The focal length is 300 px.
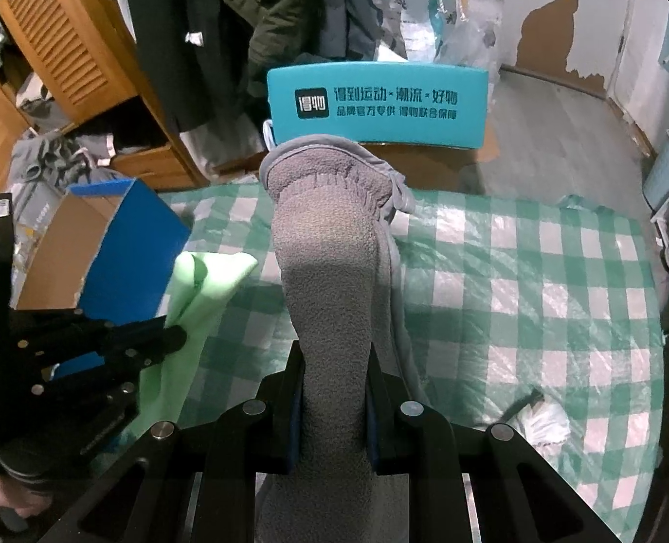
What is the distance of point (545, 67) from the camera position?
0.95m

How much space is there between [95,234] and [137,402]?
0.43 meters

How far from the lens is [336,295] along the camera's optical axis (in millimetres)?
108

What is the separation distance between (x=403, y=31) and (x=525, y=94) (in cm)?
104.8

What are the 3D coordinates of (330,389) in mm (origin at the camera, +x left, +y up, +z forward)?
(1, -39, 93)

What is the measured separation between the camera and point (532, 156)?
790mm

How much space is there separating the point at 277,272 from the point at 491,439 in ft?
0.91

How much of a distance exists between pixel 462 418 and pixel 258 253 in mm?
268

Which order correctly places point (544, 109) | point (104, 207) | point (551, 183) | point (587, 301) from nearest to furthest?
point (587, 301) → point (104, 207) → point (551, 183) → point (544, 109)

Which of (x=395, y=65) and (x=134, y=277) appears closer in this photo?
(x=134, y=277)

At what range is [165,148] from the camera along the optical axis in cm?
74.9

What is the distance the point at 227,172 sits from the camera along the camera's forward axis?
800mm

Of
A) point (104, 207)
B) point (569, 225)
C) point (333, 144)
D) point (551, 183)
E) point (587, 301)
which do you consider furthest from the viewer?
point (551, 183)

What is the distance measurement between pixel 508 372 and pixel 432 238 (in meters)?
0.15

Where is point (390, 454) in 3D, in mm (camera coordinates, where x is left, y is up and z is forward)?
(-14, -44, 62)

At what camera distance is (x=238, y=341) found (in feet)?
0.94

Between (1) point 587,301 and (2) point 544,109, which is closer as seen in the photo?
(1) point 587,301

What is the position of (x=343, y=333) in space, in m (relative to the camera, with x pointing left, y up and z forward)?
(-0.003, -0.021, 0.103)

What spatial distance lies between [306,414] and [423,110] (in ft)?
1.45

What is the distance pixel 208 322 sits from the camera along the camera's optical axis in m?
0.19

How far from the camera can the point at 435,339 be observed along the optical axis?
264 millimetres

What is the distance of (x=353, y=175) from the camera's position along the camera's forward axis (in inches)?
5.61

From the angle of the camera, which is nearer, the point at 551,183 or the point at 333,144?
the point at 333,144
